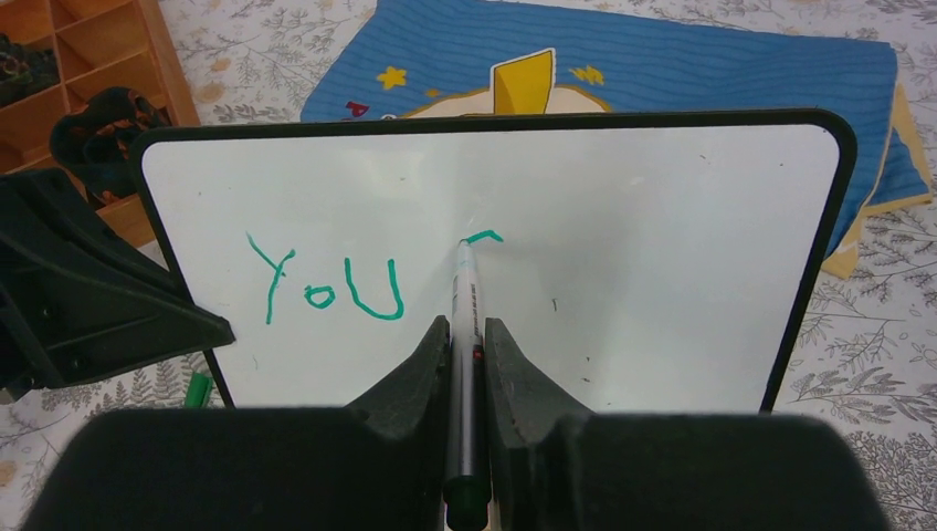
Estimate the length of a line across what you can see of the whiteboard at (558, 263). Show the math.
True size ≈ 29.7 cm
Opposite edges: (171, 261), (818, 265)
Size in pixels = √((818 - 171)² + (265 - 261)²) = 647 px
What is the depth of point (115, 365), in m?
0.243
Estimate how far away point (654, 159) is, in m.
0.185
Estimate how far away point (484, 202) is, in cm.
20.1
